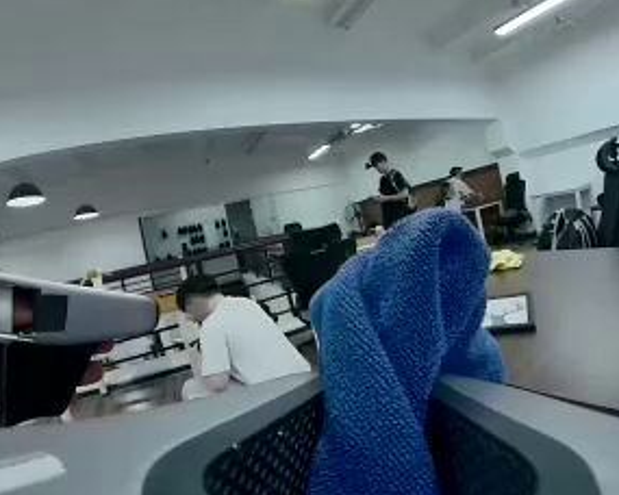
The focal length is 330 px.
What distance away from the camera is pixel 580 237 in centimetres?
120.0

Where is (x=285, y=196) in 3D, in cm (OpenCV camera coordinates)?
(-39.0, -80.2, 520.6)

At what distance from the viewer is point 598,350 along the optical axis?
37.8 centimetres

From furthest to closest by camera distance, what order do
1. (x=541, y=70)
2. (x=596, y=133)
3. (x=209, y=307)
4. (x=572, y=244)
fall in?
(x=541, y=70), (x=596, y=133), (x=209, y=307), (x=572, y=244)

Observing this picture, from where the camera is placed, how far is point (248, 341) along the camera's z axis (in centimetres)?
153.9

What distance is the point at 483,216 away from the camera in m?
5.17

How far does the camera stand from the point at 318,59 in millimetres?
3449

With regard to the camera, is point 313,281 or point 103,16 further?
point 103,16

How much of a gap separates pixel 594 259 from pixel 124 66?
3.72 metres

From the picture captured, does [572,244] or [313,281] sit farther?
[313,281]

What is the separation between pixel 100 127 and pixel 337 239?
240.3 cm

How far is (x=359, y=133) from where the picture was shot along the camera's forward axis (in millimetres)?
5218

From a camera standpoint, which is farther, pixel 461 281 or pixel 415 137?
pixel 415 137

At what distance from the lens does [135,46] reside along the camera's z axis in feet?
9.02

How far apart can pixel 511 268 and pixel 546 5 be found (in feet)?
11.49

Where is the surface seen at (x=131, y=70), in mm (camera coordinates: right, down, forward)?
(-1750, -1602, 2767)

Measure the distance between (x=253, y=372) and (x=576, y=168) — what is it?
15.930 ft

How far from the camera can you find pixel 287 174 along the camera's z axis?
5185 millimetres

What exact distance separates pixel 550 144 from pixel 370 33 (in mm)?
3130

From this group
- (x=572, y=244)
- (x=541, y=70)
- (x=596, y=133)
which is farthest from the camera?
(x=541, y=70)

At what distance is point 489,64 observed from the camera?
4.41 m

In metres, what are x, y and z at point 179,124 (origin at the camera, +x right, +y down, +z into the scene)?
(-1.271, -1.131, 2.988)
